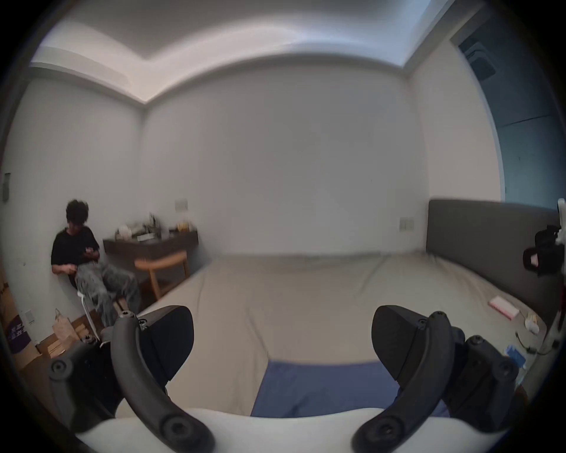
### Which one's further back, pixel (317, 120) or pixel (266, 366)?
pixel (317, 120)

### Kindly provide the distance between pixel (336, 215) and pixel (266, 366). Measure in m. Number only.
1.19

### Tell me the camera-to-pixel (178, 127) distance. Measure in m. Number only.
1.38

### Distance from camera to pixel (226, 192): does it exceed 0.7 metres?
yes

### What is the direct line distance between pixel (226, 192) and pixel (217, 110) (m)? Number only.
0.86

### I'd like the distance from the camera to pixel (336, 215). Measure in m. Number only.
1.35

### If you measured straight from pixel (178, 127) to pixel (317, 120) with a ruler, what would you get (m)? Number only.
1.46

